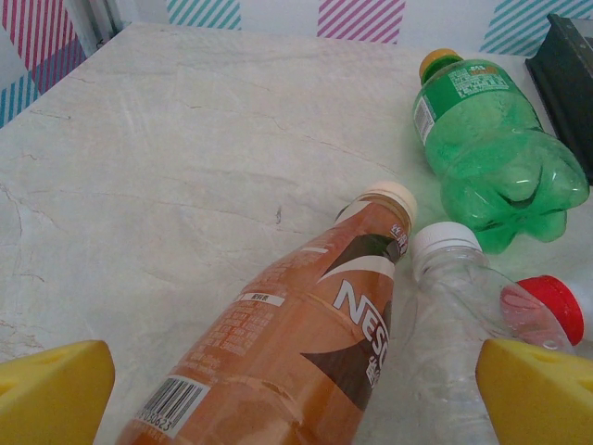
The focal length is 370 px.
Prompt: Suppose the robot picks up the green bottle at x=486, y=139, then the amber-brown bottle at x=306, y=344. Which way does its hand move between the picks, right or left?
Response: left

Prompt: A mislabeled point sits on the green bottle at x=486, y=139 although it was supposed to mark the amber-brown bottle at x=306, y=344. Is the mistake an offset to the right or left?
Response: right

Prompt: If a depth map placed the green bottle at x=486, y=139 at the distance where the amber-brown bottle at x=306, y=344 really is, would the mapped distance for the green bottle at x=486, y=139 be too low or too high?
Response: too low

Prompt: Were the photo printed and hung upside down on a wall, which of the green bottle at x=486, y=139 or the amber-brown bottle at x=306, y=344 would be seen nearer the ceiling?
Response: the amber-brown bottle

